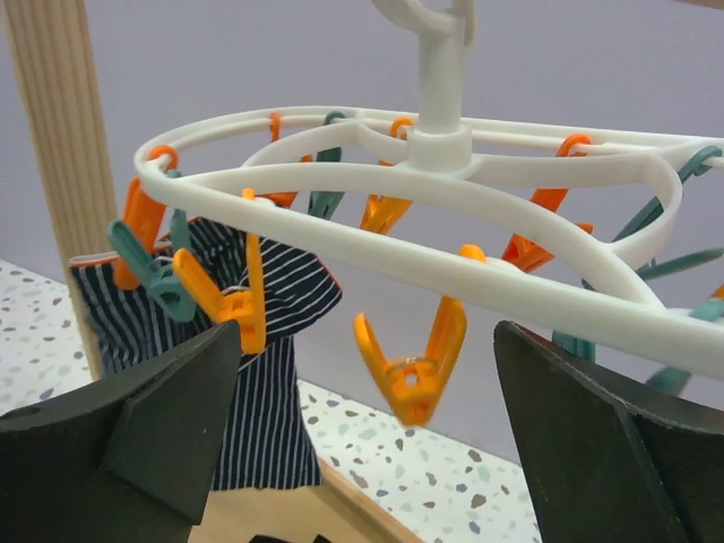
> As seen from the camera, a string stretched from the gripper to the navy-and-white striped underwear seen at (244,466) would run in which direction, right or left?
left
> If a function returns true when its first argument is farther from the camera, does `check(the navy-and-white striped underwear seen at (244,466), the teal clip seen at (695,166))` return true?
yes
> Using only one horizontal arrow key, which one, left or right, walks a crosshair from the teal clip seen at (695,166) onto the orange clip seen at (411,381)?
left
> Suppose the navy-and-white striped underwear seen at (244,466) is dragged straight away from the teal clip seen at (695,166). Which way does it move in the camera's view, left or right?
left
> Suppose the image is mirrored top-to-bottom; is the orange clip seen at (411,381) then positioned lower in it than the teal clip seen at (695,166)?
no
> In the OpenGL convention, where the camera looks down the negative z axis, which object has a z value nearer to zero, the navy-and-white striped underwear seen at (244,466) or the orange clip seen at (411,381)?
the orange clip
